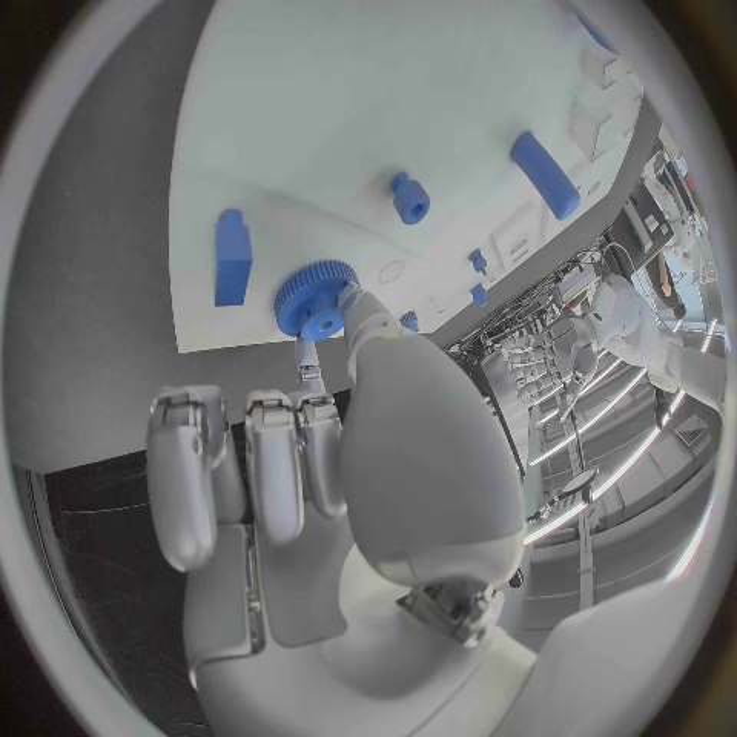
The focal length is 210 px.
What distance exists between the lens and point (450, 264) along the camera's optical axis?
0.599ft

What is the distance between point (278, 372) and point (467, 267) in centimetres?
23.9

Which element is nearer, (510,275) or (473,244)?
(473,244)

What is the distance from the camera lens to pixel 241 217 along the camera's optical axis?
67mm

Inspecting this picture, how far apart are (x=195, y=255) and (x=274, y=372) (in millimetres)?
169

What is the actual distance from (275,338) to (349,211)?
0.11 m

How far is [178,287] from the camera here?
0.08 meters

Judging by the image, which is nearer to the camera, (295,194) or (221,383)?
(295,194)

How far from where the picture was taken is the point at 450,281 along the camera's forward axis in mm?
216

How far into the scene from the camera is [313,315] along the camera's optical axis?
122 mm

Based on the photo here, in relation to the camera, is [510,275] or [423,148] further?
[510,275]

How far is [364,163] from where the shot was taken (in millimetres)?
60

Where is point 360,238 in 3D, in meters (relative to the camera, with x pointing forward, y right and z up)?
(0.113, -0.001, 0.061)

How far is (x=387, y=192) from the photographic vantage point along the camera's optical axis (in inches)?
2.97

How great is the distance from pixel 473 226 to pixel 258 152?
0.527 ft

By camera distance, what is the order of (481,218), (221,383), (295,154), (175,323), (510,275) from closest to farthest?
(295,154), (175,323), (481,218), (221,383), (510,275)

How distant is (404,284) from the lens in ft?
0.59

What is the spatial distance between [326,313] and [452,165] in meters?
0.10

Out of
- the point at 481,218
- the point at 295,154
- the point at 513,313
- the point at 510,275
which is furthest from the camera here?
the point at 513,313

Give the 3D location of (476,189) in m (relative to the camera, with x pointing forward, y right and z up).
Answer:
(0.090, 0.065, 0.081)

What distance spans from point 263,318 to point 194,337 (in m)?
0.05

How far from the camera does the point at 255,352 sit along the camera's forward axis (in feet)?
0.59

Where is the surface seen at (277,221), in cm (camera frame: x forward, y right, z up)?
(8.1, -3.9, 5.4)
